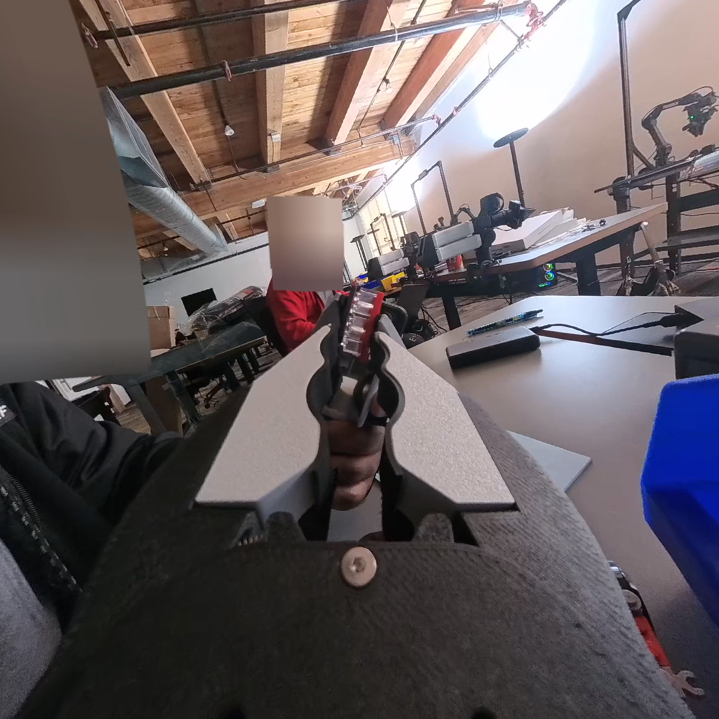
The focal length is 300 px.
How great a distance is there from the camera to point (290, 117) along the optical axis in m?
4.431

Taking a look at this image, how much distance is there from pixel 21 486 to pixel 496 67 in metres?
5.327

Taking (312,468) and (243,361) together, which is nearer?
(312,468)

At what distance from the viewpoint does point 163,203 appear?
3.579 metres

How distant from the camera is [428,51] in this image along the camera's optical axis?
158.66 inches

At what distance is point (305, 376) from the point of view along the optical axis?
10.0 cm

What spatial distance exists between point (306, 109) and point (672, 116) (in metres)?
4.197

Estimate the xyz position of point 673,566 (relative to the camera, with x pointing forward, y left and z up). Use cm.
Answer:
(15.8, -16.4, -10.9)

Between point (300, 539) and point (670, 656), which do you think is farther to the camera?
point (670, 656)

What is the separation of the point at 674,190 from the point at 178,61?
4602 mm

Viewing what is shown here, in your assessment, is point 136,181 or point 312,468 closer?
point 312,468

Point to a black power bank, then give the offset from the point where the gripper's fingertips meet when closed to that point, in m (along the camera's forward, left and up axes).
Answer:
(494, 346), offset (0.298, -0.203, 0.005)

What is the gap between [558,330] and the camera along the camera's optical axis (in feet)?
1.557

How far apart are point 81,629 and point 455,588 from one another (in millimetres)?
58

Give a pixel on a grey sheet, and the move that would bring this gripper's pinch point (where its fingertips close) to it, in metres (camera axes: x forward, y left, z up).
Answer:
(552,463), offset (0.091, -0.158, -0.099)

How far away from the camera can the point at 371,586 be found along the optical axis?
0.049 metres

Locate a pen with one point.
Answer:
(504, 322)

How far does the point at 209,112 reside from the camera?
380.1cm

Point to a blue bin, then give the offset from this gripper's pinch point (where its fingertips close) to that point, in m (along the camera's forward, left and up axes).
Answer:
(685,486), offset (-0.008, -0.157, -0.076)

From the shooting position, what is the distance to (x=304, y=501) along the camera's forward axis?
0.233ft

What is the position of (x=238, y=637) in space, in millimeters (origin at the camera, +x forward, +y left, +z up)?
(43, 17, -39)
